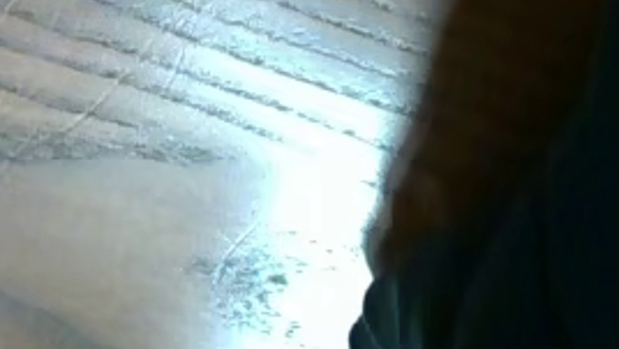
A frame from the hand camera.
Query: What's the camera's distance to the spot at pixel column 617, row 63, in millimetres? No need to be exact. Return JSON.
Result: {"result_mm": 149}
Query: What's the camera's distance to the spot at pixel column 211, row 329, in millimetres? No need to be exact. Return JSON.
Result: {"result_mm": 201}
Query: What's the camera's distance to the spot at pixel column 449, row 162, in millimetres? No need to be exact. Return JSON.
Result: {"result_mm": 172}
